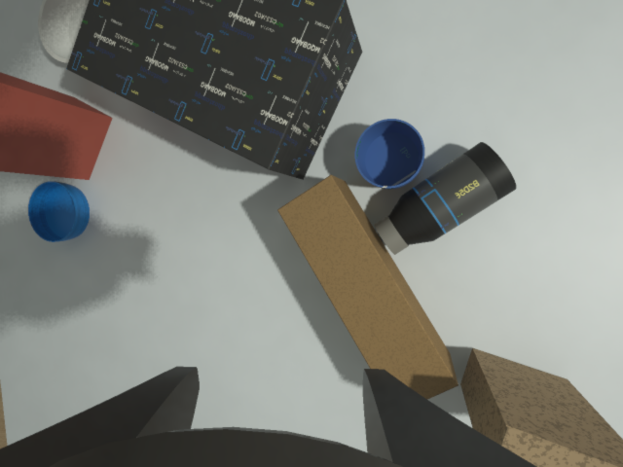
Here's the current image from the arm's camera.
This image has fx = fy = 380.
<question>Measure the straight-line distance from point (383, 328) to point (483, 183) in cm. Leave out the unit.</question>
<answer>12.5</answer>
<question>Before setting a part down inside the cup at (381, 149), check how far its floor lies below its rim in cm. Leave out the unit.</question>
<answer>3.4</answer>
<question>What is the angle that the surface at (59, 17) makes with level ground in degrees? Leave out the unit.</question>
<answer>48</answer>
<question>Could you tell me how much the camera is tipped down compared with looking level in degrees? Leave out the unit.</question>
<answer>75</answer>
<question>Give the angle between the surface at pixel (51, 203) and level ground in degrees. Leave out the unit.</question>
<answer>2</answer>
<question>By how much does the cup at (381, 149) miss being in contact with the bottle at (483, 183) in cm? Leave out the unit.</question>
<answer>0.5</answer>
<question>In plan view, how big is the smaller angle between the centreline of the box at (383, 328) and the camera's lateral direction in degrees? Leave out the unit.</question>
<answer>58</answer>
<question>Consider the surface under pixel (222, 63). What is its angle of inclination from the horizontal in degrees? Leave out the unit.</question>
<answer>0</answer>
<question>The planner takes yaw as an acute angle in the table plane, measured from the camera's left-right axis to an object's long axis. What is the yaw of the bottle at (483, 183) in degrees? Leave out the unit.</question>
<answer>35</answer>
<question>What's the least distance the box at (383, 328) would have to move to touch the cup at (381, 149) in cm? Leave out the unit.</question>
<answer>1.7</answer>
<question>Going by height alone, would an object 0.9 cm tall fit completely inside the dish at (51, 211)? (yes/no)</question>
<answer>yes</answer>
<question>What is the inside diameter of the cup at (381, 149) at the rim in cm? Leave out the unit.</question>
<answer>4.9</answer>
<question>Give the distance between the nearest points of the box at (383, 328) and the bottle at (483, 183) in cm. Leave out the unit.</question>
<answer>0.4</answer>
